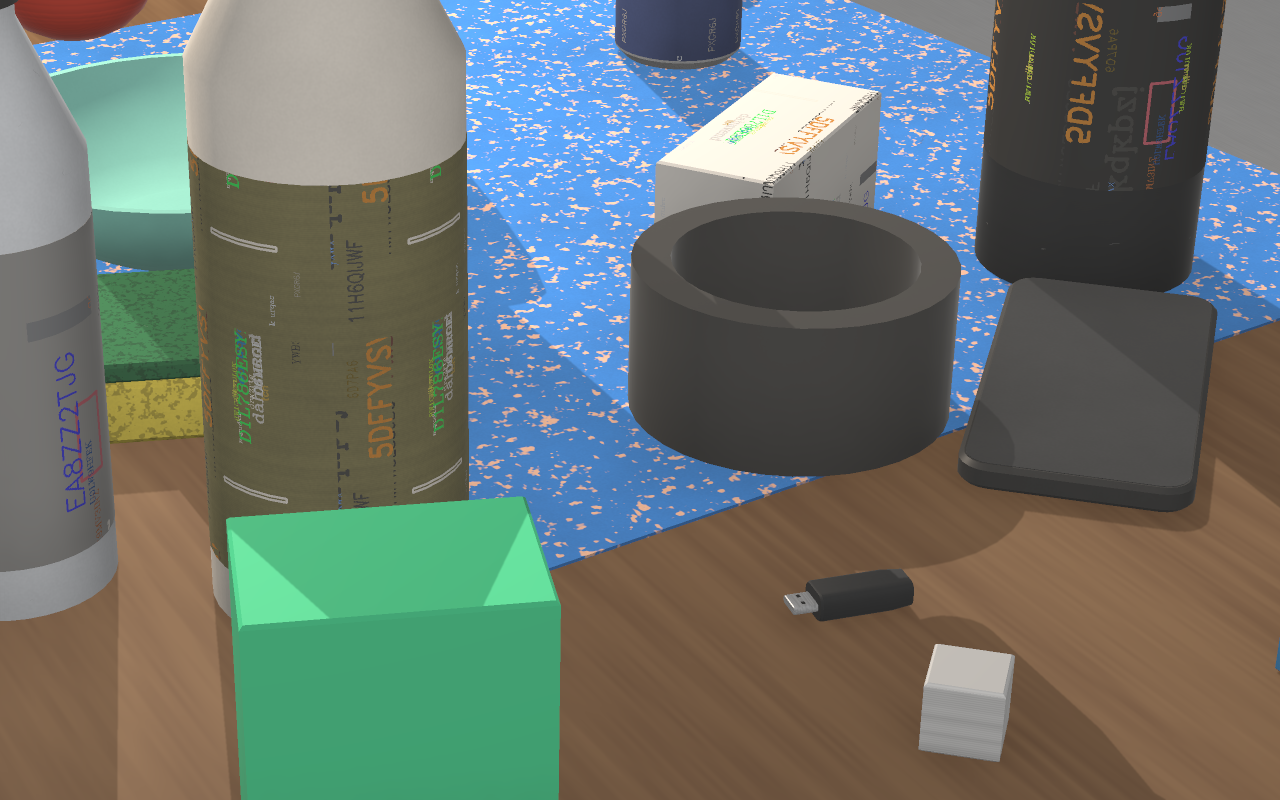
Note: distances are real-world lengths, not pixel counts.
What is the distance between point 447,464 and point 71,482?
0.324 ft

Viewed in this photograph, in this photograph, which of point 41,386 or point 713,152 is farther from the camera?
point 713,152

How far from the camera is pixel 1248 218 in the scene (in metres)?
0.96

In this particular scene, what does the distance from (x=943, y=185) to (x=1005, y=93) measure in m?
0.10

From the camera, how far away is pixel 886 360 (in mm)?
766

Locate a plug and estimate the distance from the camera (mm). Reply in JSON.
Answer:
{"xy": [853, 595], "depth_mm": 702}

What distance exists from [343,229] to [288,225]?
1.3cm

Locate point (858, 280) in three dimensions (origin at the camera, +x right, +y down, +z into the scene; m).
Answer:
(0.069, -0.038, 0.835)

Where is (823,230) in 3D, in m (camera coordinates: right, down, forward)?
(0.058, -0.054, 0.834)

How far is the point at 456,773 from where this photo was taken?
0.57 m

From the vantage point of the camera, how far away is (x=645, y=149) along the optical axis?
101.2cm

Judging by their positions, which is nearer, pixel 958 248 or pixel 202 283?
pixel 202 283

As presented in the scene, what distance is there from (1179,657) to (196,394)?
0.29m

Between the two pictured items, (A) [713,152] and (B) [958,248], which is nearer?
(A) [713,152]

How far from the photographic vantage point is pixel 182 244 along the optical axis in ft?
2.80

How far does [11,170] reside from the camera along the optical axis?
25.35 inches

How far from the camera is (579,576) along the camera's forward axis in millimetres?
722

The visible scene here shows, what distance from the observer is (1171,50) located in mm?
857
